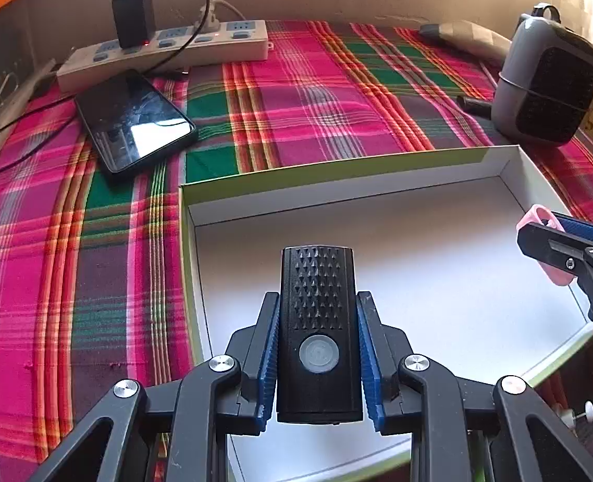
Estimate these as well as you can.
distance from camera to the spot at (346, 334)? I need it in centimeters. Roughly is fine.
10 cm
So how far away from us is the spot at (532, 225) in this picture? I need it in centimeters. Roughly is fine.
14 cm
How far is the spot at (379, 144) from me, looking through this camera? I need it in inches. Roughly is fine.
9 in
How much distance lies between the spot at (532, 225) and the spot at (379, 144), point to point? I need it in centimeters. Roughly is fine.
14 cm
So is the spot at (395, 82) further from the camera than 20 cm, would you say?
Yes
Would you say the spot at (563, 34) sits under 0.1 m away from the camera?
No
